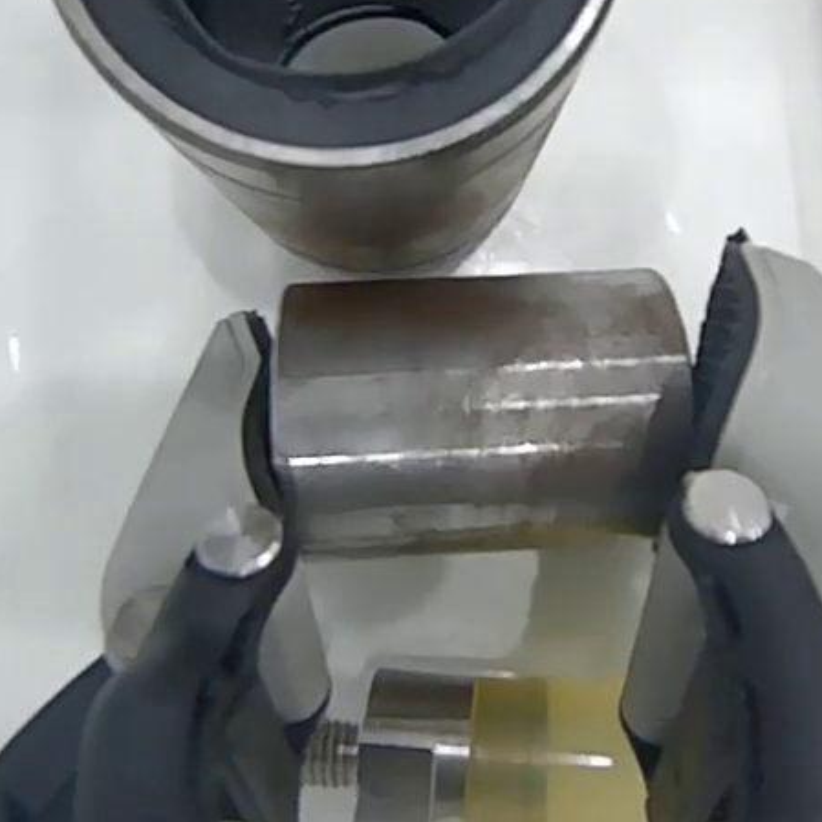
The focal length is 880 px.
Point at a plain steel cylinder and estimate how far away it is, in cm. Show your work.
Pixel: (495, 412)
Edges: (271, 422), (690, 405)
Apparent size = √((690 - 271)² + (422 - 405)²) = 419 px
True size ≈ 4.9 cm
Depth = focal length · true size / apparent size = 880 · 4.9 / 419 = 10.3 cm
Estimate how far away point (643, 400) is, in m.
0.103
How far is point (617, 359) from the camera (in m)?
0.105
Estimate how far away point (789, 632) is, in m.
0.076
